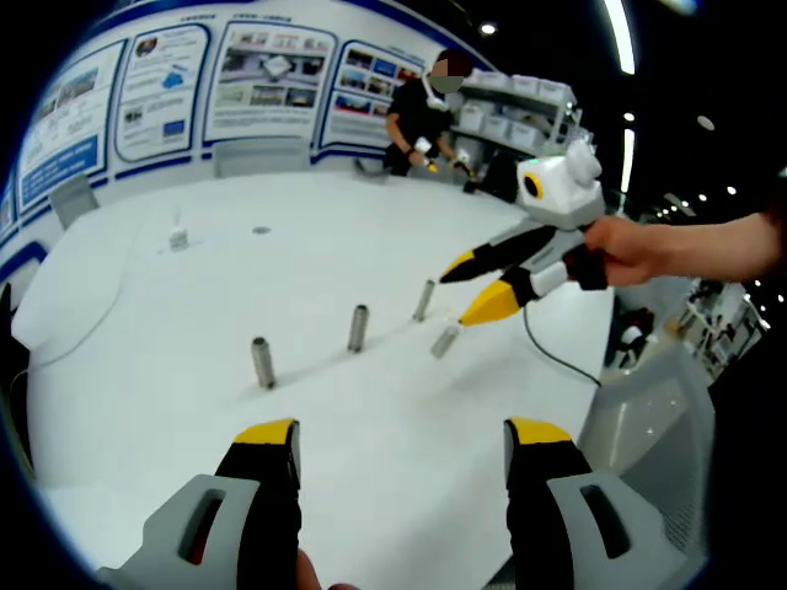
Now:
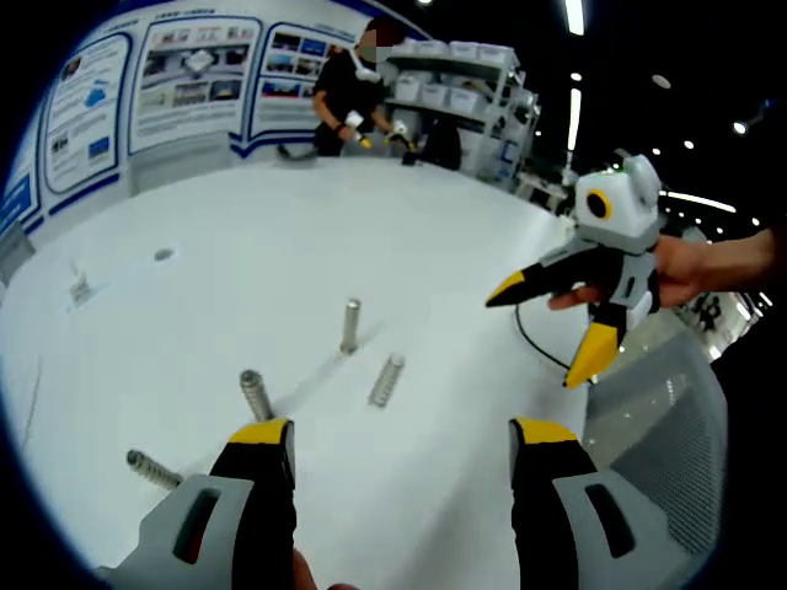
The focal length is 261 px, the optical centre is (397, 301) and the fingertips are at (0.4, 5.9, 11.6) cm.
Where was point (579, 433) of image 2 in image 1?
[576, 434]
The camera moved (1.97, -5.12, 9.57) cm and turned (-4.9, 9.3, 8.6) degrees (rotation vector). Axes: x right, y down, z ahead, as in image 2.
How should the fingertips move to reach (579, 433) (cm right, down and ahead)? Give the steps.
In image 1: (576, 434)
Lens distortion: too large to triangulate
Estimated depth ≈ 20.5 cm
Right of the camera ≈ 19.7 cm
Down from the camera ≈ 14.3 cm
From the fingertips = (right, down, depth) - fingertips = (19.7, 14.3, 20.5) - (0.4, 5.9, 11.6) = (19.3, 8.4, 8.9) cm
Between the fingers? no
